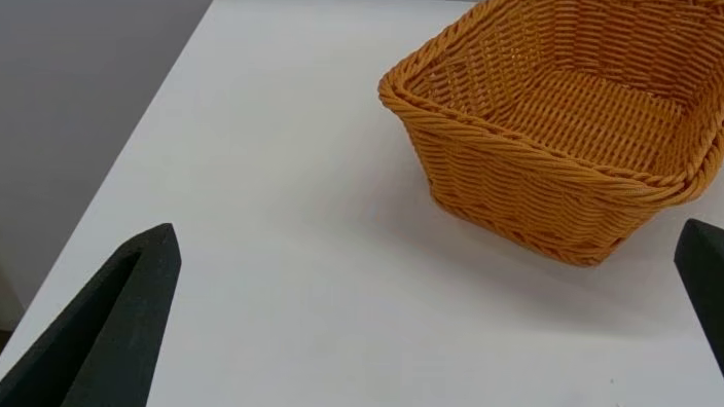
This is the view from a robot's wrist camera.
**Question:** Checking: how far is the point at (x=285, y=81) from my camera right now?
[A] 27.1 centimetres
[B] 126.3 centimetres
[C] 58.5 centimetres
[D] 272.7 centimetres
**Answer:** C

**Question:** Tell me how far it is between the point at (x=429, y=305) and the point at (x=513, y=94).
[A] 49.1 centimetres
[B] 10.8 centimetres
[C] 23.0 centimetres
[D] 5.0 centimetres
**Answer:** C

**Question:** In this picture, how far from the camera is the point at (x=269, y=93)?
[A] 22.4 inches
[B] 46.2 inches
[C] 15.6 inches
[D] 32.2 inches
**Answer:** A

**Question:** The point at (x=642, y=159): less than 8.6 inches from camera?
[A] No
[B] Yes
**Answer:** A

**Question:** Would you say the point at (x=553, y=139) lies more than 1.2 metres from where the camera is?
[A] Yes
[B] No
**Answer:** B

